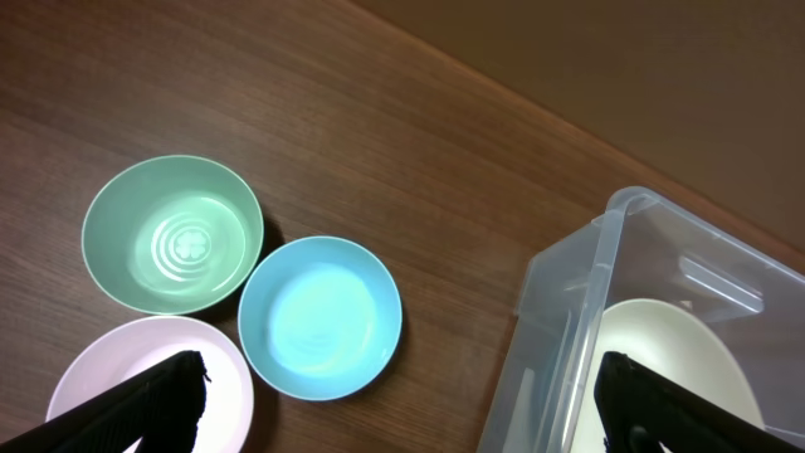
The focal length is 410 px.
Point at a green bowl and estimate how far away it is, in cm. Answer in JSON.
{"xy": [171, 234], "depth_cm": 33.6}
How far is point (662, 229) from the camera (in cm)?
31.6
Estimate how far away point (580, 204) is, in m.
0.449
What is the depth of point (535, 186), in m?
0.441
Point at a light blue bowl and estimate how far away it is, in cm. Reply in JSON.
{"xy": [320, 315], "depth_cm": 34.7}
